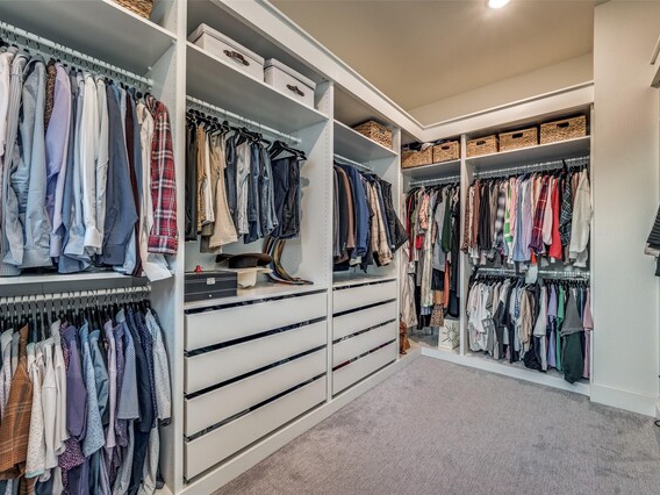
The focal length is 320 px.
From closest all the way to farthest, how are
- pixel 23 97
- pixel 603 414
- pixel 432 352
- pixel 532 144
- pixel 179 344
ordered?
1. pixel 23 97
2. pixel 179 344
3. pixel 603 414
4. pixel 532 144
5. pixel 432 352

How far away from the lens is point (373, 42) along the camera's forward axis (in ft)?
9.11

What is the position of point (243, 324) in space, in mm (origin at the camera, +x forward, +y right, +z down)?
(1631, -430, 386)

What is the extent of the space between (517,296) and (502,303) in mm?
133

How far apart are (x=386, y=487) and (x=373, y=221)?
1719 millimetres

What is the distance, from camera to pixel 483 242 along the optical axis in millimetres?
2764

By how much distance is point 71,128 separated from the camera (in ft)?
3.87

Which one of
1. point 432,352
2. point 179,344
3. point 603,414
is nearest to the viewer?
point 179,344

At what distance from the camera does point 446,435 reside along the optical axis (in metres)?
1.86

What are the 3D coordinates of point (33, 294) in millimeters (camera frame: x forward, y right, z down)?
(1375, -1229, 195)

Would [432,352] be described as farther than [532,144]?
Yes

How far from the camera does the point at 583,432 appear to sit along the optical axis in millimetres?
1870

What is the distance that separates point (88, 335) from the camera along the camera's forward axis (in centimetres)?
129

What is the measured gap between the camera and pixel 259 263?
2.04 meters

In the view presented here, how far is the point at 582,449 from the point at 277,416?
5.44 ft

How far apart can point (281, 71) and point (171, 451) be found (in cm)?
200

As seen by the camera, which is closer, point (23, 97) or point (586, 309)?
point (23, 97)

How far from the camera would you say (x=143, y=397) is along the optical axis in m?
1.31

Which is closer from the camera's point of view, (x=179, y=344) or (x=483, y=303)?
(x=179, y=344)

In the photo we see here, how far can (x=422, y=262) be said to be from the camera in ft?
10.5

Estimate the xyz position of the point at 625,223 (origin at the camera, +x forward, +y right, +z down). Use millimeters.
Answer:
(2155, 2003, -161)

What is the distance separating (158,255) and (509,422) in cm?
219

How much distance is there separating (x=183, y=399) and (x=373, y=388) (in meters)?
1.53
